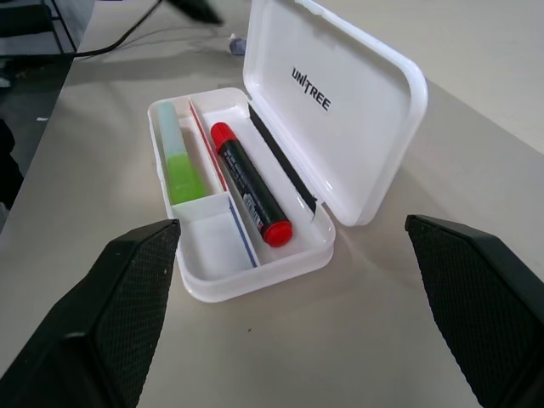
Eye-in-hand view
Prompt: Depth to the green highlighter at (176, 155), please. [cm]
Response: 20.6cm

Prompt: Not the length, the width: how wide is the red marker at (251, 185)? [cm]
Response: 1.5cm

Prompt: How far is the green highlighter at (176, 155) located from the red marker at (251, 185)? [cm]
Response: 5.3cm

